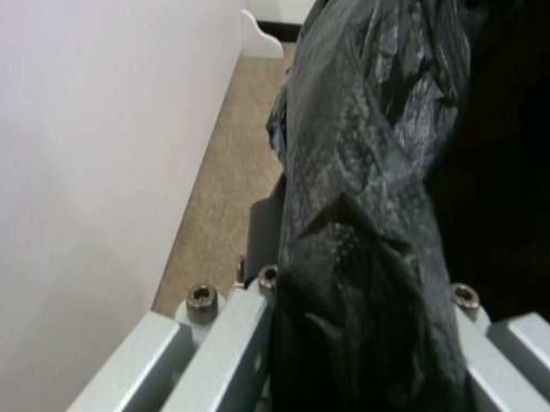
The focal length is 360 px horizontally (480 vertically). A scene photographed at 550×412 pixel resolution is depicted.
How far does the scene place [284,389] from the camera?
93 millimetres

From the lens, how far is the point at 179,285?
55.1 centimetres

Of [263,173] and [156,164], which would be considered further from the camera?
[263,173]

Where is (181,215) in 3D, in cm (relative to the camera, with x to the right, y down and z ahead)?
(-16.2, 1.2, 61.3)

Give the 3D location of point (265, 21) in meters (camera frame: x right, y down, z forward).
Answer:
(-0.032, -0.461, 1.164)

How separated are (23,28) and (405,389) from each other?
0.965 ft

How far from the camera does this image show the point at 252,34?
106.8 centimetres

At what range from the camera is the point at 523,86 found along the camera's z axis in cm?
16.4

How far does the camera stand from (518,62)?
0.160m

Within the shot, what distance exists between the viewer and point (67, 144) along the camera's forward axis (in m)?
0.302

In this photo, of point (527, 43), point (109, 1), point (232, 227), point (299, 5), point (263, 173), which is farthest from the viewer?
point (299, 5)

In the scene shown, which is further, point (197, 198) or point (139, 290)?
point (197, 198)

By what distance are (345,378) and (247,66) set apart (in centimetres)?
101.8

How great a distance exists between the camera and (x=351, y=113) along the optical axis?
9.3cm

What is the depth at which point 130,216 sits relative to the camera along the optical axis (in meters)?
0.427

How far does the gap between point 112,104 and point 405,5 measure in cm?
33.7

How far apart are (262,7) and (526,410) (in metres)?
1.197

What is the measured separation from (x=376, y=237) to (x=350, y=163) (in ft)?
0.050

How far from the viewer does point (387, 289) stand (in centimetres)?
8.0

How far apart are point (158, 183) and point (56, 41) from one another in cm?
23.9

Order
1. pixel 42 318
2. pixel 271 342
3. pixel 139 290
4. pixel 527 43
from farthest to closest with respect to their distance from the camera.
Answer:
pixel 139 290 → pixel 42 318 → pixel 527 43 → pixel 271 342

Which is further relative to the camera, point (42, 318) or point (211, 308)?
point (42, 318)

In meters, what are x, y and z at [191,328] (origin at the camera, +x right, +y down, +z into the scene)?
(-0.023, 0.025, 0.098)
